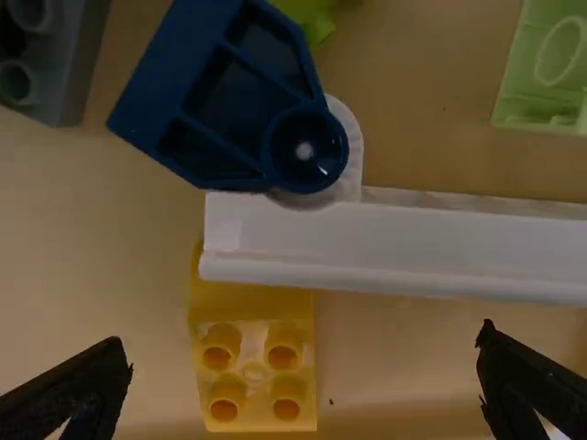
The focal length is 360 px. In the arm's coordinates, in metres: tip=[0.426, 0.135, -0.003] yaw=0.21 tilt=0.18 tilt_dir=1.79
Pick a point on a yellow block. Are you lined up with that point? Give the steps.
Yellow block: at (255, 371)
Spot straight below the gripper: (303, 353)
Error right in the picture ~ -0.012 m
Error up in the picture ~ -0.006 m
Picture right, in the arm's axes = (cos(yaw), sin(yaw)) = (cos(0.21), sin(0.21)) = (0.978, 0.208)
Picture up, in the arm's axes = (-sin(yaw), cos(yaw)) = (-0.208, 0.978)
Move = error right * picture right + error up * picture up = -0.012 * (0.978, 0.208) + (-0.006) * (-0.208, 0.978) = (-0.010, -0.008) m
Target = tip + move = (0.426, 0.135) + (-0.010, -0.008) = (0.416, 0.127) m
Distance to move = sqrt((-0.010)**2 + (-0.008)**2) = 0.013 m
Lined up (within 0.02 m)? 0.013 < 0.02, so yes
